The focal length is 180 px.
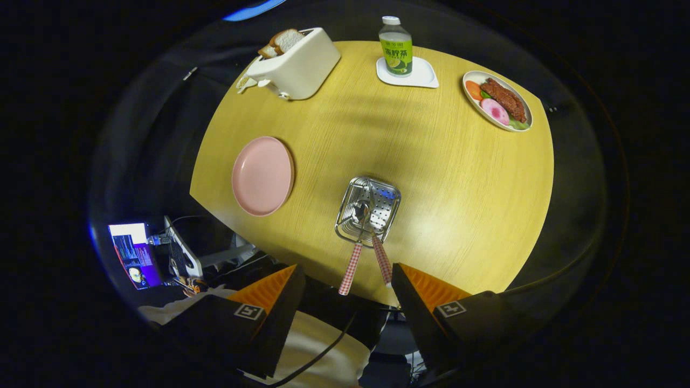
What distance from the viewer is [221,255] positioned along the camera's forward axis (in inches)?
46.10

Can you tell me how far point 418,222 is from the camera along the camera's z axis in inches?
12.19

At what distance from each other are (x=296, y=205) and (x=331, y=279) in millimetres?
206

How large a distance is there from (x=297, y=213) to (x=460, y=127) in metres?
0.406

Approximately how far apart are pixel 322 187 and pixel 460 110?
35.6cm

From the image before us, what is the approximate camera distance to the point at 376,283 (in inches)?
13.02

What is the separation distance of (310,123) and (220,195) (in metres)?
0.368

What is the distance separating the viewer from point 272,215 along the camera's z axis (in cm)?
39.1

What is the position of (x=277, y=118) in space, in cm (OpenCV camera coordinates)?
(-18.9, -24.9, 38.6)

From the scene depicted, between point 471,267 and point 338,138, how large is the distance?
16.49 inches

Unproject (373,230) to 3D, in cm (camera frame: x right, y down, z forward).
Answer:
(4.2, 5.9, 31.0)

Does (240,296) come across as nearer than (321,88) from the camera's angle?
Yes

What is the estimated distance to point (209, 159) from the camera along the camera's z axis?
1.511 feet

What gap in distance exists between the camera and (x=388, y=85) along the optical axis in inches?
12.26

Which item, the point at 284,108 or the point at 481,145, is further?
the point at 284,108

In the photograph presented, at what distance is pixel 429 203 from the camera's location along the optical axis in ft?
0.998

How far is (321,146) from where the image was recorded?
14.03 inches

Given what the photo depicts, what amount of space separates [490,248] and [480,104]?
0.351 meters

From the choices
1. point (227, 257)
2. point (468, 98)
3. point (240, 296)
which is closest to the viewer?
point (240, 296)

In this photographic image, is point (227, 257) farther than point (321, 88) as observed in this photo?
Yes

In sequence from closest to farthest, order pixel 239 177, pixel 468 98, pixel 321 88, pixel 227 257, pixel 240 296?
pixel 240 296
pixel 468 98
pixel 321 88
pixel 239 177
pixel 227 257

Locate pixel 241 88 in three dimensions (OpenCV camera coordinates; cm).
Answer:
(-39.5, -47.1, 41.7)

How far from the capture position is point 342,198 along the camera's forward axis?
1.137 feet
